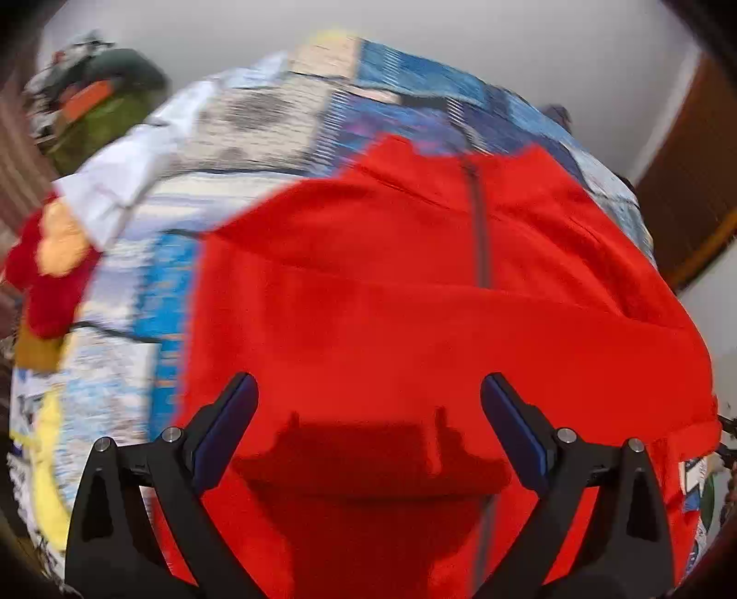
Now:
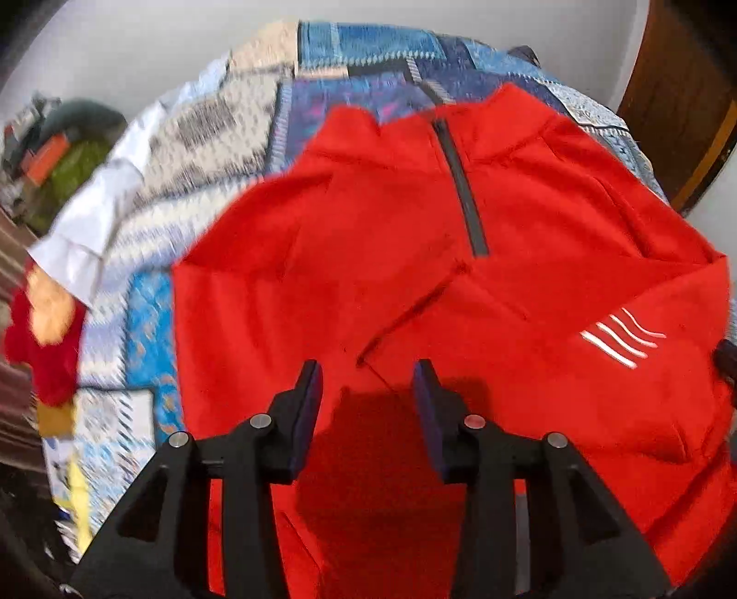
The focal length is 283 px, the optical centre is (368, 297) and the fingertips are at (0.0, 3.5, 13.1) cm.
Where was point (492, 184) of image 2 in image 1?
[507, 231]
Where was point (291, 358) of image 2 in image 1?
[303, 342]
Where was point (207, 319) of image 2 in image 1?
[229, 290]
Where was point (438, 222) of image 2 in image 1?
[455, 252]
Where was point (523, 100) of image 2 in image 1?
[548, 163]
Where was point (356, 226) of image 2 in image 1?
[384, 241]
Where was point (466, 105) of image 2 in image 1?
[496, 156]
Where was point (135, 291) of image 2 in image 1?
[159, 248]
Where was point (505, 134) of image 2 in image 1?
[526, 190]
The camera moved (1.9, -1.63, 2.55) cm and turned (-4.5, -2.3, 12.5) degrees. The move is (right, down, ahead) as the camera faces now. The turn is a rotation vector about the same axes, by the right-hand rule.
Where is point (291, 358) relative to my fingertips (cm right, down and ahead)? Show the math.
In image 1: (303, 342)
Lens distortion: small
Without the rotation = (303, 342) rotated by (4.5, 2.3, -12.5) degrees = (324, 331)
Shift in x = 324 - 291 = 33 px
Pixels from centre = 324 - 368 = -44 px
Depth = (focal length * move right - pixels from centre * move ahead) / shift = (283 * 1.9 - (-44) * 2.55) / 33 = (537.7 - (-112.2)) / 33 = 649.9 / 33 = 19.7 cm
Right of the camera ≈ -5.6 cm
Down from the camera ≈ 4.5 cm
Offset = (right, down, depth) - fingertips = (-5.6, 4.5, 19.7) - (0.0, 3.5, 13.1) = (-5.6, 1.0, 6.6) cm
Between the fingers? no
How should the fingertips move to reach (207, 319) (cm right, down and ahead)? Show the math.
In image 1: (229, 290)
Lens distortion: too large to triangulate
Depth ≈ 21.0 cm
Right of the camera ≈ -13.5 cm
Down from the camera ≈ 1.8 cm
Offset = (right, down, depth) - fingertips = (-13.5, 1.8, 21.0) - (0.0, 3.5, 13.1) = (-13.5, -1.7, 7.9) cm
Between the fingers? no
